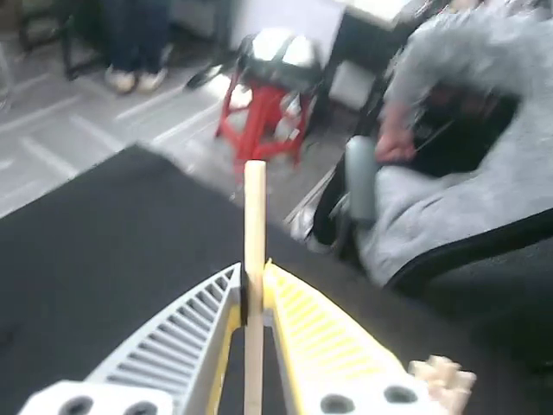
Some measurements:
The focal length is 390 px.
1. is the point at 225,111 behind the point at 142,249 depth-wise
(yes/no)
Yes.
2. Estimate, in the real 3D scene, the distance from the point at 142,249 to the point at 185,127. A rough figure will do.
The straight-line distance between the point at 142,249 and the point at 185,127 is 1.37 m.
3. Quick one: depth of the point at 481,361? A rough figure will do.
The point at 481,361 is at a depth of 0.47 m.
4. What's the camera-distance offset of the point at 185,127 beyond the point at 217,267? A rough figure will do.
Depth-wise, the point at 185,127 exceeds the point at 217,267 by 1.29 m.
